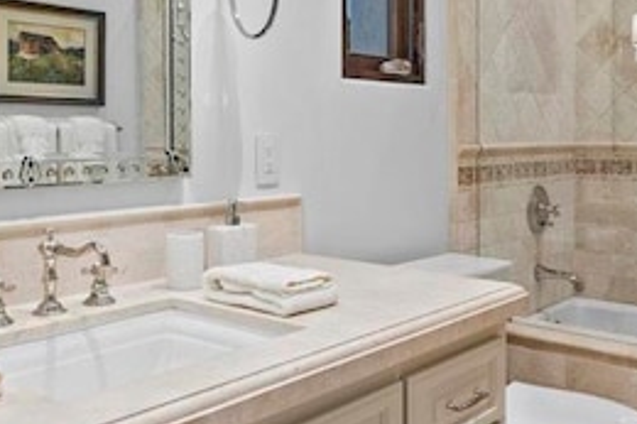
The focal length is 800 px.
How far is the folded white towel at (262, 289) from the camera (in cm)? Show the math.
Edges: (203, 278), (337, 298)
True size ~ 24.0 cm
Apparent size = sqrt((337 - 203)**2 + (298 - 278)**2) = 135 px
Depth = focal length * true size / apparent size = 800 * 24.0 / 135 = 142.2 cm
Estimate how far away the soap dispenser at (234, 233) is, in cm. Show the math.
Edges: (231, 200), (231, 264)
True size ~ 13.5 cm
Apparent size = 264 - 200 = 64 px
Depth = focal length * true size / apparent size = 800 * 13.5 / 64 = 168.8 cm
